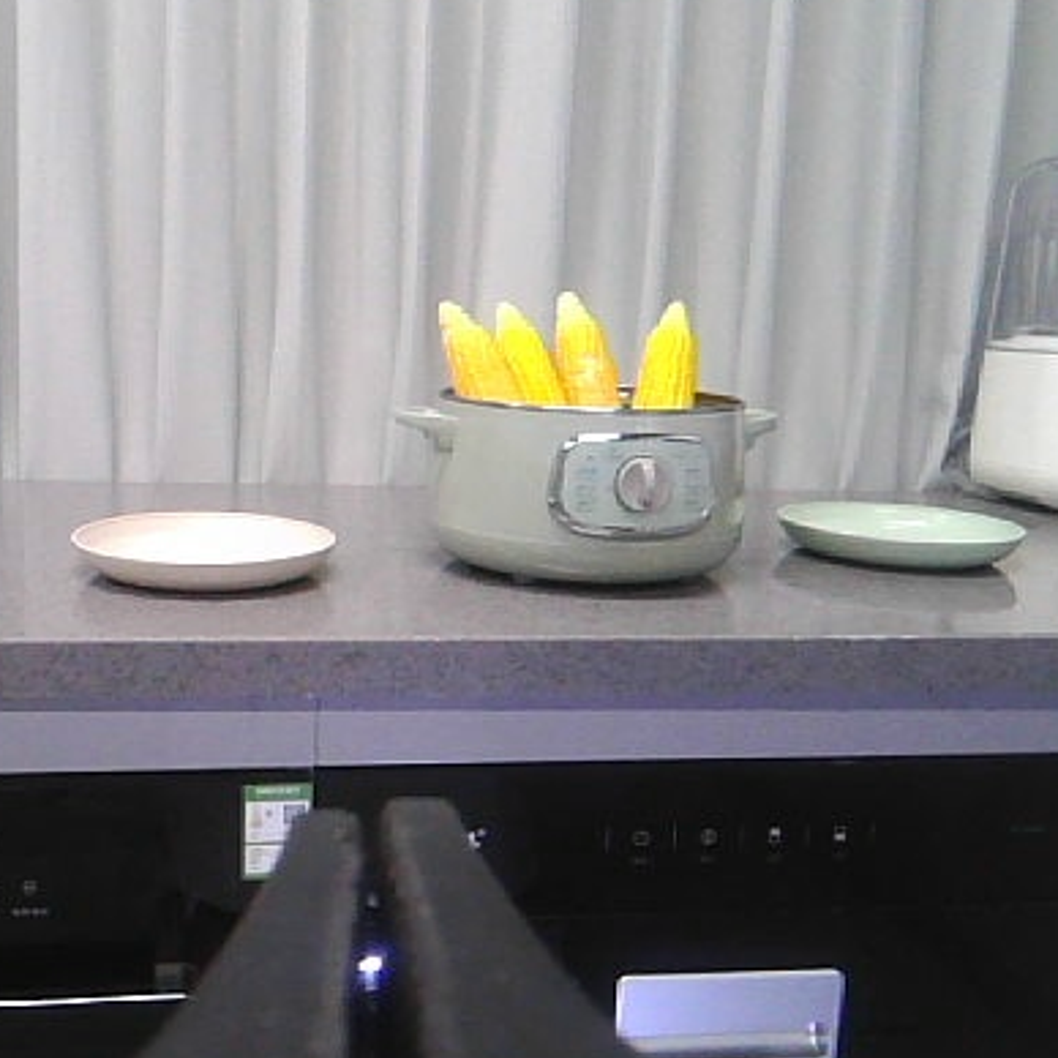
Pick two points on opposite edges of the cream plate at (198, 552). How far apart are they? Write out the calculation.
True size ≈ 17.2 cm
Edge pixels: (83, 552), (328, 552)
Size in pixels = 328 − 83 = 245 px
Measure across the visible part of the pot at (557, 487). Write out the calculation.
True size ≈ 21.6 cm
Edge pixels: (438, 485), (741, 491)
Size in pixels = √((741 − 438)² + (491 − 485)²) = 303 px
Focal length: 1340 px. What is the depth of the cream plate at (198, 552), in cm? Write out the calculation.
Depth = focal length × true size ÷ size in pixels = 1340 × 17.2 ÷ 245 = 94.1 cm
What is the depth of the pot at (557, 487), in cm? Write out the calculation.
Depth = focal length × true size ÷ size in pixels = 1340 × 21.6 ÷ 303 = 95.5 cm
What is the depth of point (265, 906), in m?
0.100
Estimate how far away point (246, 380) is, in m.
1.405
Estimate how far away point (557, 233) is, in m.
1.390
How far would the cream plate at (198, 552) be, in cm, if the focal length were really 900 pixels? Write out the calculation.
Depth = focal length × true size ÷ size in pixels = 900 × 17.2 ÷ 245 = 63.2 cm
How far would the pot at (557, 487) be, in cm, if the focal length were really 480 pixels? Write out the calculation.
Depth = focal length × true size ÷ size in pixels = 480 × 21.6 ÷ 303 = 34.2 cm
